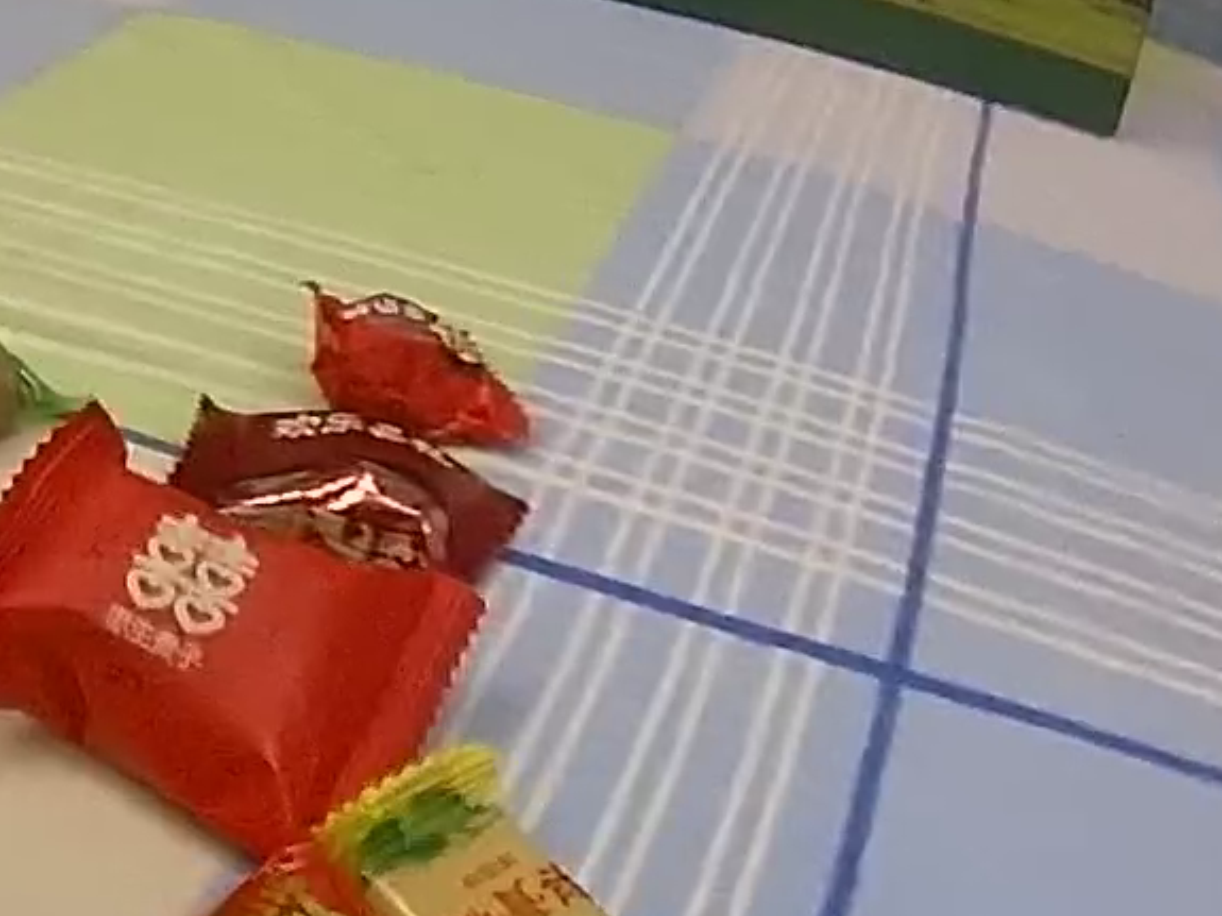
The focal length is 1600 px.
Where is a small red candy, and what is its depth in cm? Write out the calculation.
Position in the image: (389, 355)
Edges: (316, 332), (522, 406)
Apparent size = sqrt((522 - 316)^2 + (406 - 332)^2) = 219 px
Physical size ≈ 3.6 cm
Distance = focal length * physical size / apparent size = 1600 * 3.6 / 219 = 26.3 cm
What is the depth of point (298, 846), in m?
0.18
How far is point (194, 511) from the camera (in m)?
0.20
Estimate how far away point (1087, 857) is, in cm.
20.8
